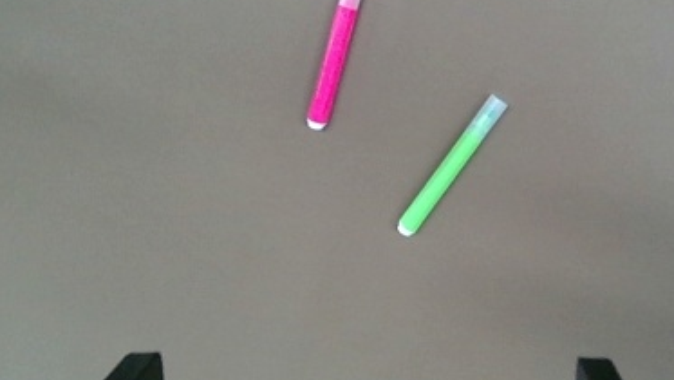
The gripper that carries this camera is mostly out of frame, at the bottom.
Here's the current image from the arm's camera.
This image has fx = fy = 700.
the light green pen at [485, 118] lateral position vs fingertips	Right by 62 mm
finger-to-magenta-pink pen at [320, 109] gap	394 mm
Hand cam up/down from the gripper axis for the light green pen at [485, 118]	Up
